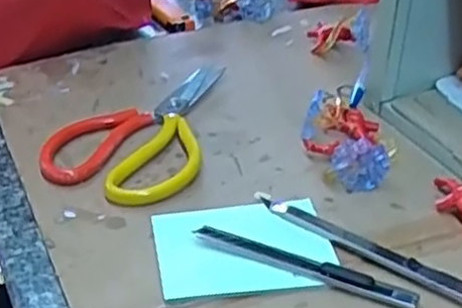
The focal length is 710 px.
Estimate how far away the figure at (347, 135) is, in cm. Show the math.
Edges: (306, 113), (385, 177)
Actual size parallel to the image plane ≈ 6.7 cm
Apparent size = √((385 − 306)² + (177 − 113)²) = 102 px
Depth = focal length × actual size ÷ apparent size = 710 × 6.7 ÷ 102 = 46.6 cm
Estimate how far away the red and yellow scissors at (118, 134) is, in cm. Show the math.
Edges: (38, 156), (220, 78)
Actual size parallel to the image plane ≈ 14.6 cm
Apparent size = √((220 − 38)² + (156 − 78)²) = 198 px
Depth = focal length × actual size ÷ apparent size = 710 × 14.6 ÷ 198 = 52.4 cm
